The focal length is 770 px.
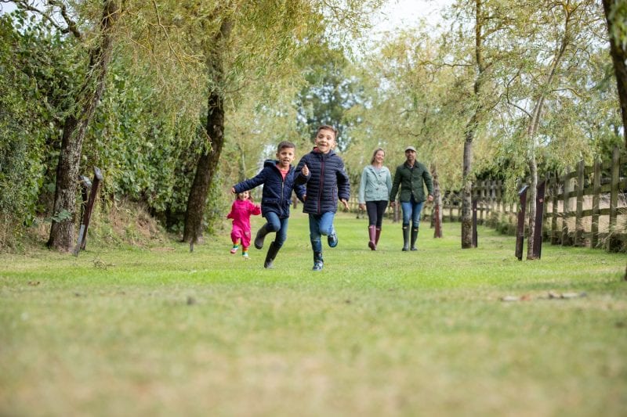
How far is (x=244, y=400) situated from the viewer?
3111 mm

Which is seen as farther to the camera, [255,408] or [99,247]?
[99,247]

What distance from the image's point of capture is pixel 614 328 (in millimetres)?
4496

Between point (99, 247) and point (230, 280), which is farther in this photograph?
point (99, 247)

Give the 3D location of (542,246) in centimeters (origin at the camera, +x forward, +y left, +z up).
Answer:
(1667, -497, -83)

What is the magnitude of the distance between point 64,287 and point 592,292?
4.75 metres

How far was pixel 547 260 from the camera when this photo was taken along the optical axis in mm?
11828

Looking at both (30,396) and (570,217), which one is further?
(570,217)

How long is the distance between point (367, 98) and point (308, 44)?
17.8 meters

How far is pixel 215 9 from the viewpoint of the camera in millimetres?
14938

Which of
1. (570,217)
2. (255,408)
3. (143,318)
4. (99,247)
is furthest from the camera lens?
(570,217)

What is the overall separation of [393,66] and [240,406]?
26.5 meters

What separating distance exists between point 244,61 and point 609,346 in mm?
9891

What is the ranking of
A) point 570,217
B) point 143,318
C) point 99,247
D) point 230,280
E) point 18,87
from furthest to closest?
1. point 570,217
2. point 99,247
3. point 18,87
4. point 230,280
5. point 143,318

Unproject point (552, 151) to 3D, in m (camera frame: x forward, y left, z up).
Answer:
(12.90, -4.02, 0.96)

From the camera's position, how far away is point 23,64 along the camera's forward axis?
39.2 feet

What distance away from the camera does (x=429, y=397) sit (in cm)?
314

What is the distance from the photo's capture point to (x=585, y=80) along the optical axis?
12.8 metres

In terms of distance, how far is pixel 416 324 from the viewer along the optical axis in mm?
4746

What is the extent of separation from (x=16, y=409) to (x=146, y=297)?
3.22 m

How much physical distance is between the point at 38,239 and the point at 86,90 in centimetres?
263

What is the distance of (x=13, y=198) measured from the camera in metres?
11.3

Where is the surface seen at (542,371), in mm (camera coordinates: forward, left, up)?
(3520, -1049, -746)
